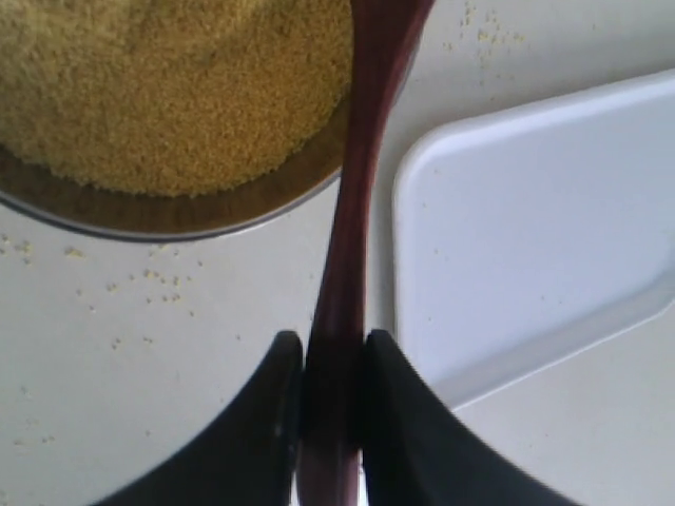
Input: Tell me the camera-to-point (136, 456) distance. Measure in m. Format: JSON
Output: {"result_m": 0.255}
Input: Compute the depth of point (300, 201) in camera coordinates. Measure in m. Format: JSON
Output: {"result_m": 0.161}
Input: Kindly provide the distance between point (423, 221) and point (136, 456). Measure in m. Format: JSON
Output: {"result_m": 0.184}
